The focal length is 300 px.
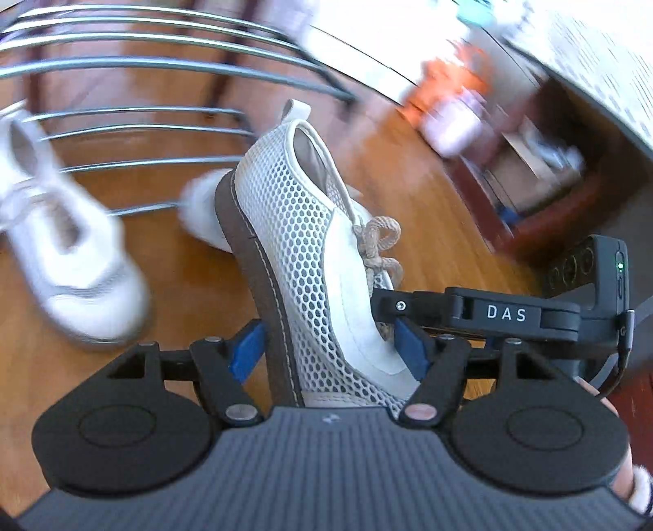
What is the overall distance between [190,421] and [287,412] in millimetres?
22

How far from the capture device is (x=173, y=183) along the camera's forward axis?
15.32 inches

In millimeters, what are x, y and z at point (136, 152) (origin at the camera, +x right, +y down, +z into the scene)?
(-294, -173, 380)

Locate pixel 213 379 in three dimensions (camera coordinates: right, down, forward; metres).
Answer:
(-0.031, 0.031, 0.075)

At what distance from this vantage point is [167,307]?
297 mm

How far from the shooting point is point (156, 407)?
58 mm

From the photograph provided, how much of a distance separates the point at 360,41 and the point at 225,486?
1334 millimetres

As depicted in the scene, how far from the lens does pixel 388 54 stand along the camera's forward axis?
1.03 m

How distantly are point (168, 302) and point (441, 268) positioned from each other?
1.782ft

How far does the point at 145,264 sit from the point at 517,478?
0.37 meters

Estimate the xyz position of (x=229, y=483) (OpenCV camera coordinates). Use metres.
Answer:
(-0.017, 0.038, 0.041)

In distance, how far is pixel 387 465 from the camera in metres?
0.05

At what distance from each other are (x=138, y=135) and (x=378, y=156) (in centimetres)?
62.3

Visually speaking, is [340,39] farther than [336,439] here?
Yes

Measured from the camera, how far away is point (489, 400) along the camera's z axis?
0.06 m

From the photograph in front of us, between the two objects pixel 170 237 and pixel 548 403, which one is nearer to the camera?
pixel 548 403

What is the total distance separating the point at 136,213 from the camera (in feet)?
1.09

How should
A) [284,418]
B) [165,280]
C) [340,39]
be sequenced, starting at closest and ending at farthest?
1. [284,418]
2. [165,280]
3. [340,39]

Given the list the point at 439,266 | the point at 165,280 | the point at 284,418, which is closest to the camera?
the point at 284,418

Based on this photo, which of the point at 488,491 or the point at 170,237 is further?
the point at 170,237

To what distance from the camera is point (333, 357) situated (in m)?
0.14

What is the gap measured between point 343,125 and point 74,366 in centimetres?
85.0

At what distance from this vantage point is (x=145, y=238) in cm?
32.3
